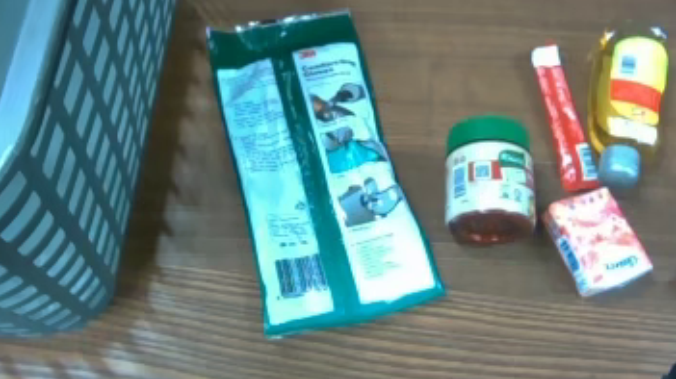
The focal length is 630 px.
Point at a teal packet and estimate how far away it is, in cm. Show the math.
Position in the image: (339, 241)
Endpoints: (239, 185), (388, 155)
Apparent span = √((388 − 239)² + (185 − 155)²) = 152 px
True span ≈ 12.4 cm
Distance from the camera = focal length × true span ÷ apparent span = 630 × 12.4 ÷ 152 = 51.4 cm
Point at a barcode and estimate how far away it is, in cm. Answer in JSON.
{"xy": [301, 276], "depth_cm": 47.3}
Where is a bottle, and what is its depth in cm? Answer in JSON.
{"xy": [630, 54], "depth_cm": 54.4}
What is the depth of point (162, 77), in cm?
57.3
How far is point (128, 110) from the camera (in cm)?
41.8
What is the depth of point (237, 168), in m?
0.52
